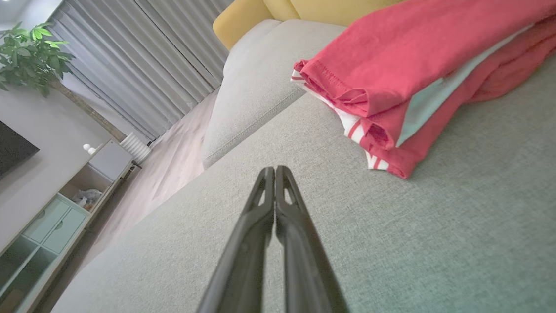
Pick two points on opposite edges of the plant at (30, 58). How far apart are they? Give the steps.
Actual size ≈ 68.4 cm
Edge pixels: (26, 86), (36, 25)
Size in pixels = √((36 - 26)² + (86 - 25)²) = 62 px
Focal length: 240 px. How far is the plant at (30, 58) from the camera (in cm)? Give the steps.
Depth = focal length × actual size / size in pixels = 240 × 68.4 / 62 = 264.8 cm
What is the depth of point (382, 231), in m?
0.159
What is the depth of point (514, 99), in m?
0.163
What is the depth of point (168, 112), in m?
3.797
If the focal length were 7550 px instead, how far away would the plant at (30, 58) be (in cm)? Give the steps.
Depth = focal length × actual size / size in pixels = 7550 × 68.4 / 62 = 8329.4 cm
